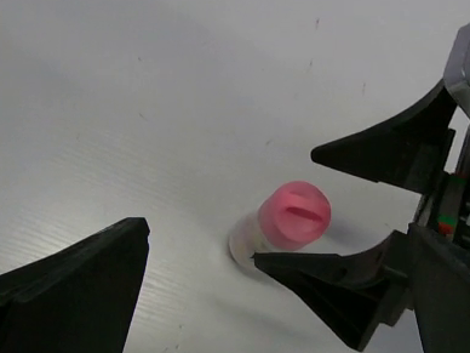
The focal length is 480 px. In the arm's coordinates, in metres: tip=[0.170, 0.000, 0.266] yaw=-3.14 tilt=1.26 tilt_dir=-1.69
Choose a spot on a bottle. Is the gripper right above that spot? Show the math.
Bottle: pixel (291, 218)
Going straight down, the gripper lands at: (168, 306)
Offset right in the image ≈ 0.056 m
Offset up in the image ≈ 0.045 m
Image right, in the arm's axes = (cos(yaw), sin(yaw)) = (cos(-3.14), sin(-3.14)) = (-1.000, -0.002)
Image up, in the arm's axes = (-sin(yaw), cos(yaw)) = (0.002, -1.000)
Move = offset right * image right + offset up * image up = 0.056 * (-1.000, -0.002) + 0.045 * (0.002, -1.000) = (-0.056, -0.045) m
New position = tip + move = (0.170, 0.000) + (-0.056, -0.045) = (0.114, -0.045) m
Length of the move = sqrt((-0.056)^2 + (-0.045)^2) = 0.072 m
Lined up (within 0.02 m)? 0.072 >= 0.02, so no
